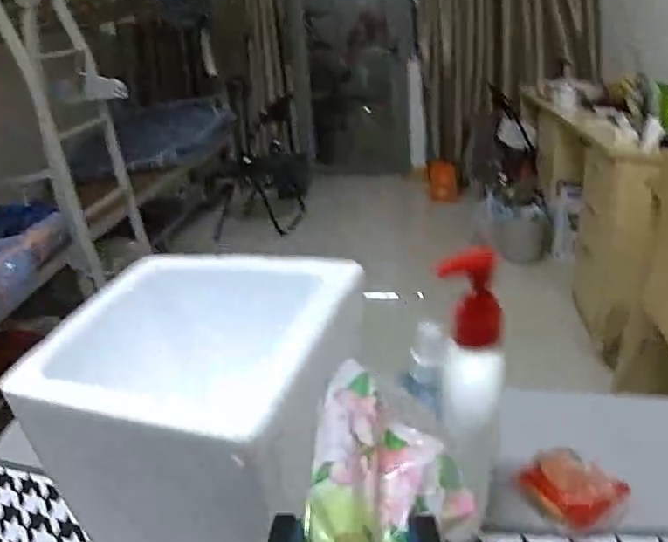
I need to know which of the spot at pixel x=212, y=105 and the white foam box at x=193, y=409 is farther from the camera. spot at pixel x=212, y=105
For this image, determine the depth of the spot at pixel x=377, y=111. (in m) 3.80
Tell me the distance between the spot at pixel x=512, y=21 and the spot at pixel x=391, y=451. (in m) 3.70
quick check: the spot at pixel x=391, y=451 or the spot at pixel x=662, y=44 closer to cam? spot at pixel x=391, y=451
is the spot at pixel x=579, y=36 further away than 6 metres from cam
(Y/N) N
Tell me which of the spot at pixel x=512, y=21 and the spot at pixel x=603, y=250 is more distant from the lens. spot at pixel x=512, y=21
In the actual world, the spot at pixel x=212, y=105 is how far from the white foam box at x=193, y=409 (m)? 3.60
